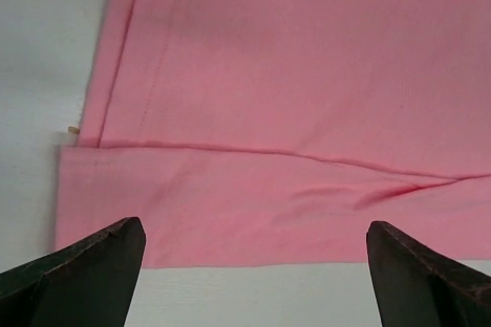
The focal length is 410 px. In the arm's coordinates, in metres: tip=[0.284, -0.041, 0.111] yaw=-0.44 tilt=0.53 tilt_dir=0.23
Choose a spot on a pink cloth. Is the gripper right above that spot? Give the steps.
Pink cloth: at (300, 85)
Going straight down, the gripper lands at: (187, 129)
Offset right in the image ≈ 0.067 m
Offset up in the image ≈ 0.015 m
Image right, in the arm's axes = (cos(yaw), sin(yaw)) = (cos(-0.44), sin(-0.44)) = (0.905, -0.426)
Image up, in the arm's axes = (-sin(yaw), cos(yaw)) = (0.426, 0.905)
Move = offset right · image right + offset up · image up = 0.067 · (0.905, -0.426) + 0.015 · (0.426, 0.905) = (0.067, -0.015) m
New position = tip + move = (0.284, -0.041) + (0.067, -0.015) = (0.351, -0.056) m
Length of the move = √(0.067² + (-0.015)²) = 0.069 m
Lined up (within 0.02 m)? 0.069 ≥ 0.02, so no
